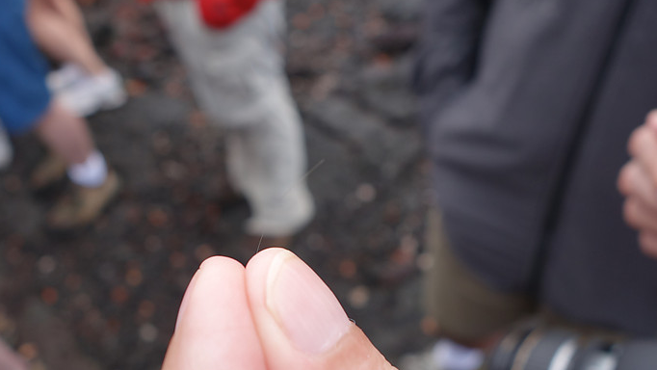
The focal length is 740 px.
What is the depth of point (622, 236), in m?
1.291
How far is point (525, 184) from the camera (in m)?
1.323
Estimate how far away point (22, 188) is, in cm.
256.1
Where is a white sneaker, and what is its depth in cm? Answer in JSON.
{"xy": [94, 93], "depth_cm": 271.7}
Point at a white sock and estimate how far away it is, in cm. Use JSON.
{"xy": [457, 357], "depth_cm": 185.1}
